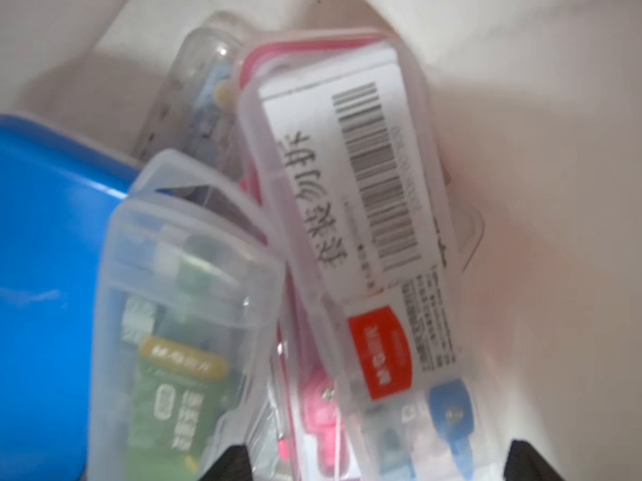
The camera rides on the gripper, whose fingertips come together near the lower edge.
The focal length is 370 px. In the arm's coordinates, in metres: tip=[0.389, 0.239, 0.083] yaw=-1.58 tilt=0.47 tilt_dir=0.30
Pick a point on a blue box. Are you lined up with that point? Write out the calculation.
Blue box: at (11, 307)
Where the gripper would land: (394, 379)
Gap right in the picture ≈ -0.111 m
Gap up in the picture ≈ 0.037 m
Picture right, in the arm's axes = (cos(yaw), sin(yaw)) = (cos(-1.58), sin(-1.58)) = (-0.009, -1.000)
Picture up, in the arm's axes = (-sin(yaw), cos(yaw)) = (1.000, -0.009)
Move = gap right · picture right + gap up · picture up = -0.111 · (-0.009, -1.000) + 0.037 · (1.000, -0.009) = (0.038, 0.111) m
New position = tip + move = (0.389, 0.239) + (0.038, 0.111) = (0.427, 0.350) m
Distance to move = √(0.038² + 0.111²) = 0.117 m
Lined up (within 0.02 m)? 0.117 ≥ 0.02, so no
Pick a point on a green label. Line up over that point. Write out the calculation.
Green label: at (175, 346)
Where the gripper would land: (394, 379)
Gap right in the picture ≈ -0.059 m
Gap up in the picture ≈ 0.026 m
Picture right, in the arm's axes = (cos(yaw), sin(yaw)) = (cos(-1.58), sin(-1.58)) = (-0.009, -1.000)
Picture up, in the arm's axes = (-sin(yaw), cos(yaw)) = (1.000, -0.009)
Move = gap right · picture right + gap up · picture up = -0.059 · (-0.009, -1.000) + 0.026 · (1.000, -0.009) = (0.027, 0.059) m
New position = tip + move = (0.389, 0.239) + (0.027, 0.059) = (0.416, 0.298) m
Distance to move = √(0.027² + 0.059²) = 0.065 m
Lined up before the move (within 0.02 m)? 0.065 ≥ 0.02, so no
